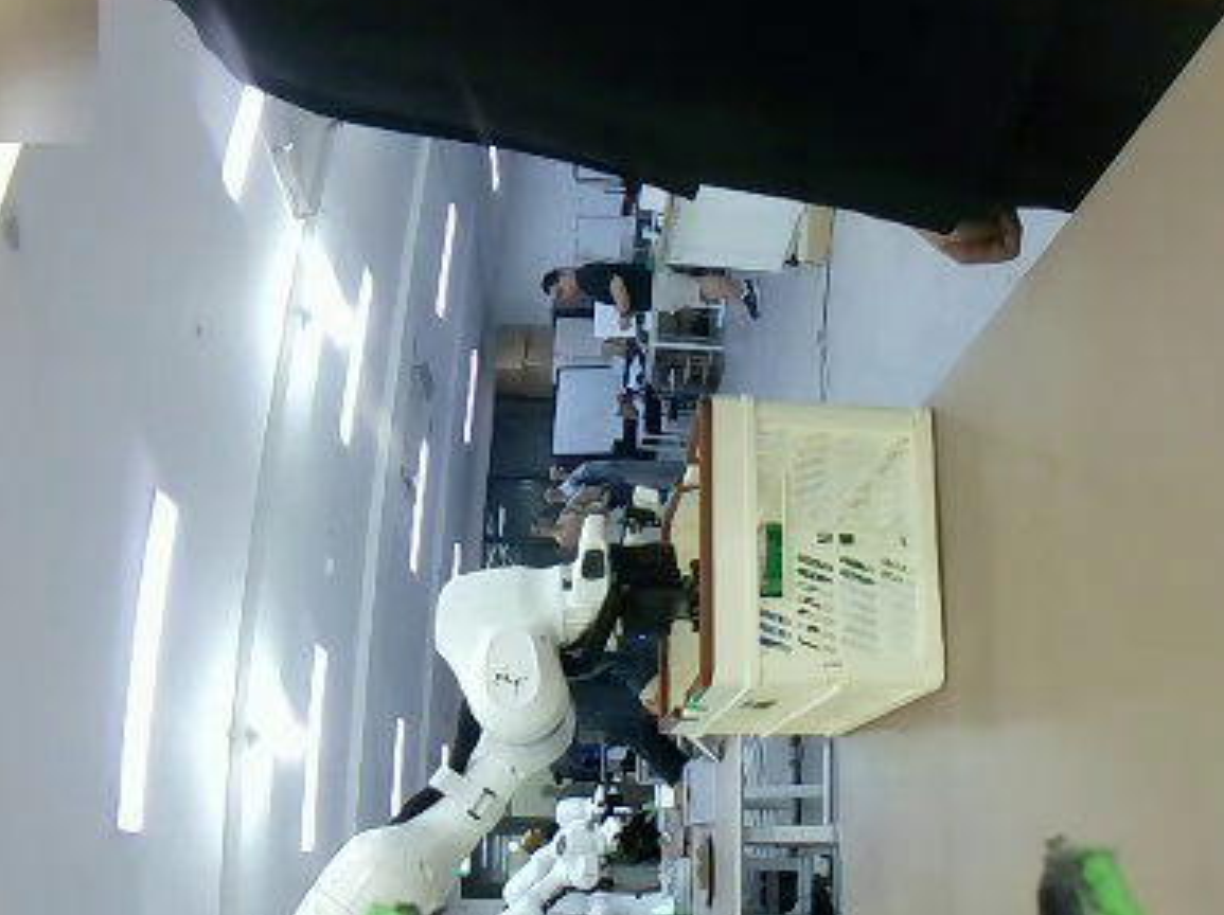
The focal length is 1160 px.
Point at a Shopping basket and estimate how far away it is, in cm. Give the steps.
Position in the image: (837, 576)
Edges: (711, 565), (940, 578)
Span in pixels = √((940 − 711)² + (578 − 565)²) = 229 px
True span ≈ 17.5 cm
Depth = focal length × true span / span in pixels = 1160 × 17.5 / 229 = 88.6 cm
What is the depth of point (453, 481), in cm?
469.7
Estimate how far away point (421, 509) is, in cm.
462.4
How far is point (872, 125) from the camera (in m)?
0.631
